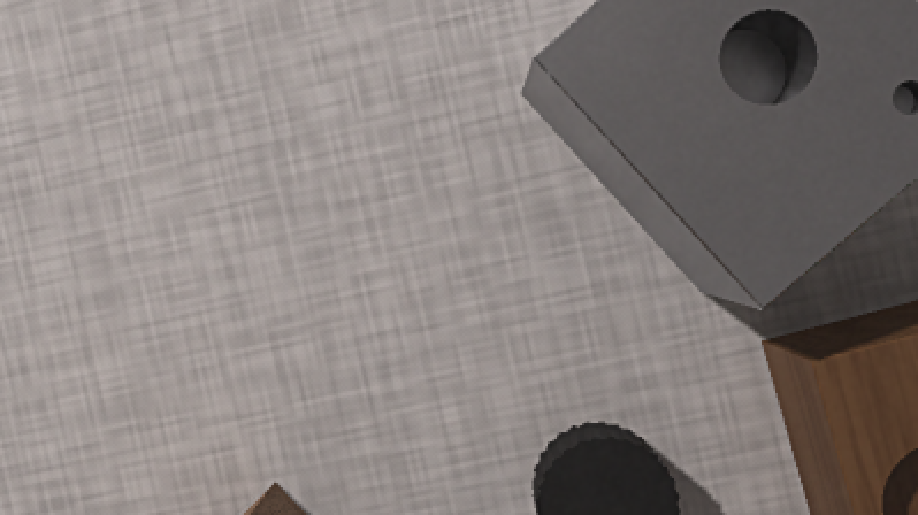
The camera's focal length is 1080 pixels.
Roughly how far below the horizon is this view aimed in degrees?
88
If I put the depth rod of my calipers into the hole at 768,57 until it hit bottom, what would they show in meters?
0.024
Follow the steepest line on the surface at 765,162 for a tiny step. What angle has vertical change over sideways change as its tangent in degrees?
0
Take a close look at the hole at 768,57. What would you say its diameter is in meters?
0.021
